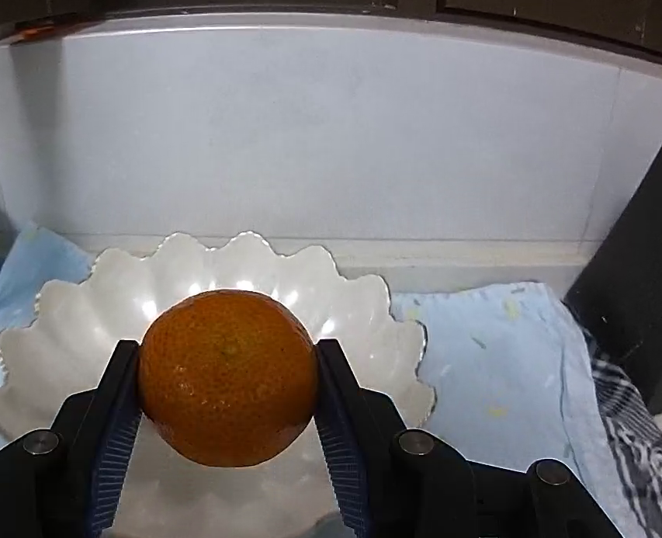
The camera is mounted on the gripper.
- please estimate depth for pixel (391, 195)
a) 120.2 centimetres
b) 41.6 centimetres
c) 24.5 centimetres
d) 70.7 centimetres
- b
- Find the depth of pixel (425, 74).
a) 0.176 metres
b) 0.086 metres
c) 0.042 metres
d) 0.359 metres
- d
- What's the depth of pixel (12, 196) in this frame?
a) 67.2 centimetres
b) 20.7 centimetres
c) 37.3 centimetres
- c
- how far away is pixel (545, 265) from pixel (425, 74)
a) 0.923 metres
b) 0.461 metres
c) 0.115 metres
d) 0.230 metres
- d
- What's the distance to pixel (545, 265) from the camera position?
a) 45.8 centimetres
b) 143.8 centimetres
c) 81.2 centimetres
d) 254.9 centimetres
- a
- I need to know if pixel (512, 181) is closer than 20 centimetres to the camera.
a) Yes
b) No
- b
